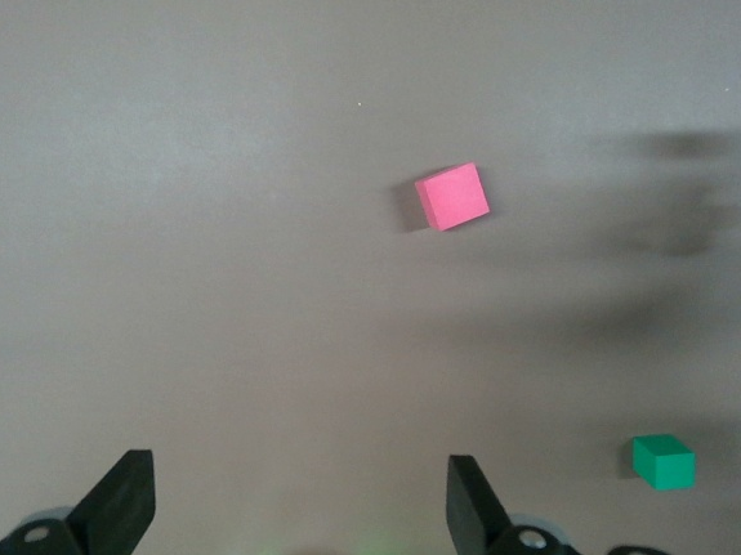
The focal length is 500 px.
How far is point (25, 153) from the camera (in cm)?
60.0
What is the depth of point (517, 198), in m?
0.609
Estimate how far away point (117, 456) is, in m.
0.683
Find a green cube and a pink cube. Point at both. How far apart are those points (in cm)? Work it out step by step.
Green cube: at (661, 459), depth ≈ 62.9 cm
Pink cube: at (452, 197), depth ≈ 55.3 cm
Offset across the image ≈ 42.7 cm
Depth offset = 62.9 - 55.3 = 7.6 cm
Total distance = √(offset across the image² + depth offset²) = √(42.7² + 7.6²) = 43.4 cm
